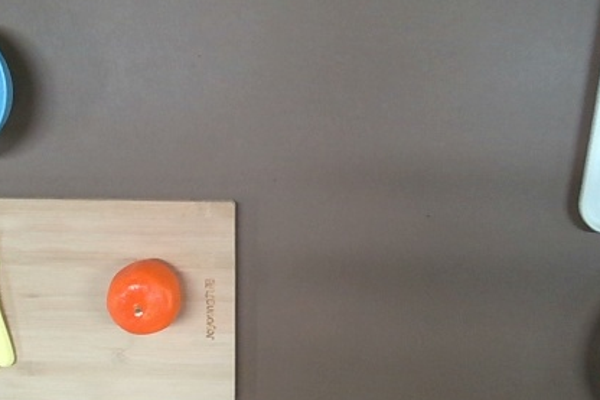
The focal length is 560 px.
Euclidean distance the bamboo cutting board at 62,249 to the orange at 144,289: 0.118 m.
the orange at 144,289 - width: 0.073 m.
